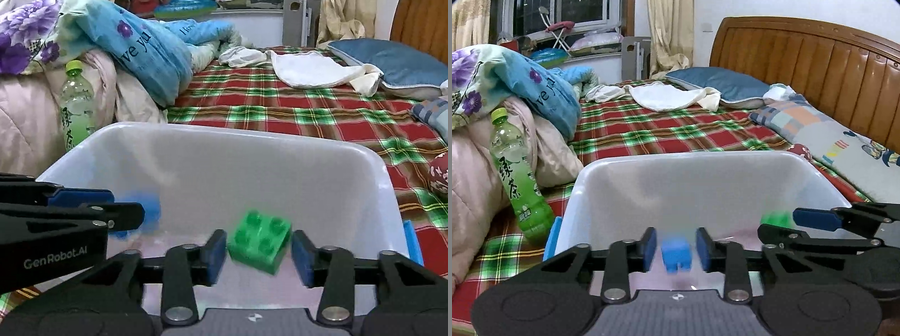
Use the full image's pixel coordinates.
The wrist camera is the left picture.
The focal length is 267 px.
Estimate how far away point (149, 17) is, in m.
1.73
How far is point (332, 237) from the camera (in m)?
0.24
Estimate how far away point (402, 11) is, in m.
1.12
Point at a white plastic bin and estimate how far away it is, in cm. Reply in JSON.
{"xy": [227, 134], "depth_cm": 22.5}
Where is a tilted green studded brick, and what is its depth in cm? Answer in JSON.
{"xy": [261, 245], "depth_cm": 12.8}
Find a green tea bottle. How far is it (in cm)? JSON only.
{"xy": [76, 104], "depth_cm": 32.6}
